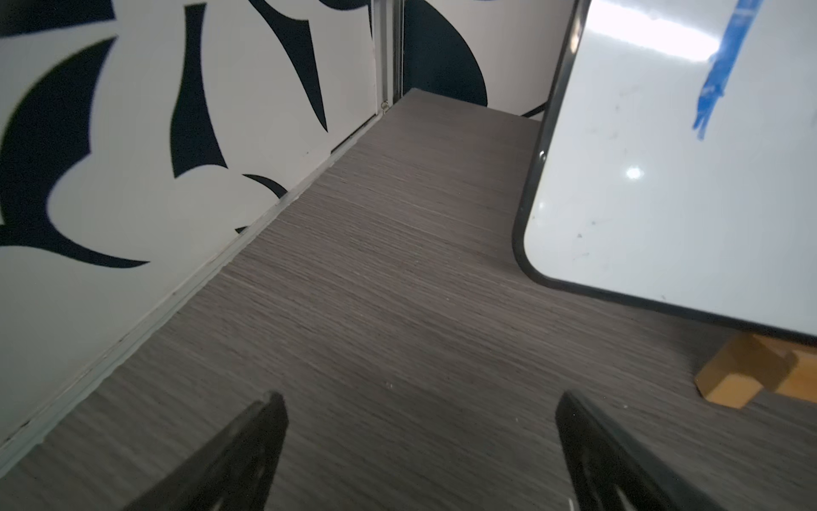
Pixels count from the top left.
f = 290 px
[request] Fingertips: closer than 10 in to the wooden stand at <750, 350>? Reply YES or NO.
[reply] YES.
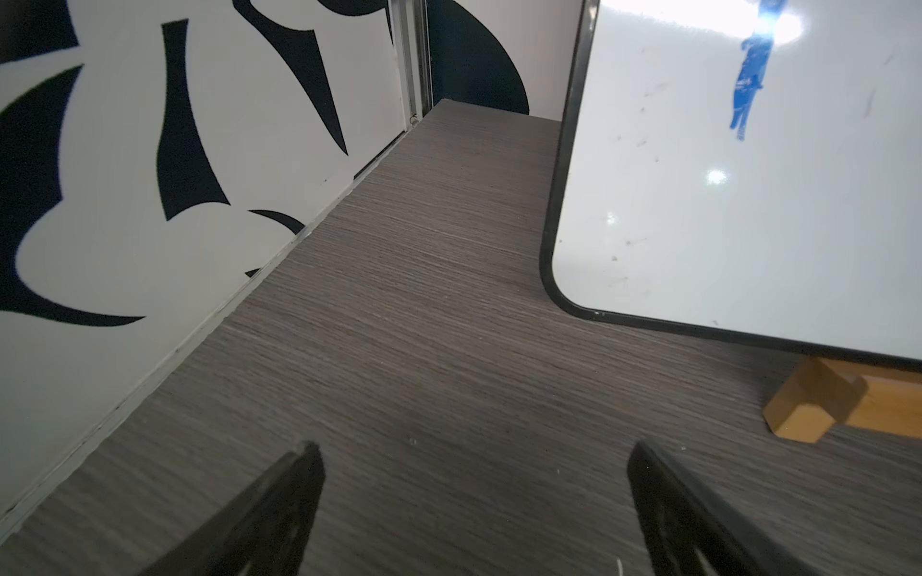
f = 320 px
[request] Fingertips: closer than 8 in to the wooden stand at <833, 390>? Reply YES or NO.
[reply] YES.
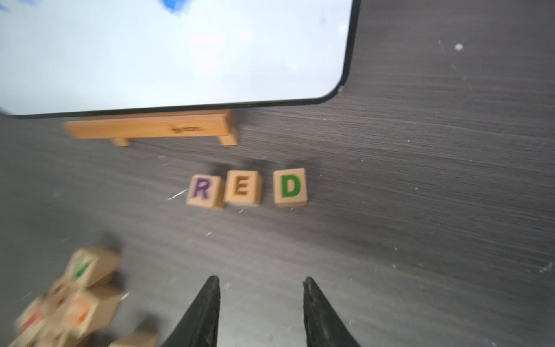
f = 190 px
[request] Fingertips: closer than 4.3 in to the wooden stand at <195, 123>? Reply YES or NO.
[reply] NO.
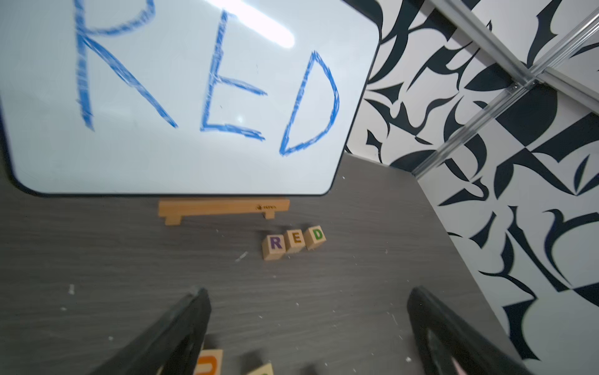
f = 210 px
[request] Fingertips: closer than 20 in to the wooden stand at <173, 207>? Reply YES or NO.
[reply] YES.
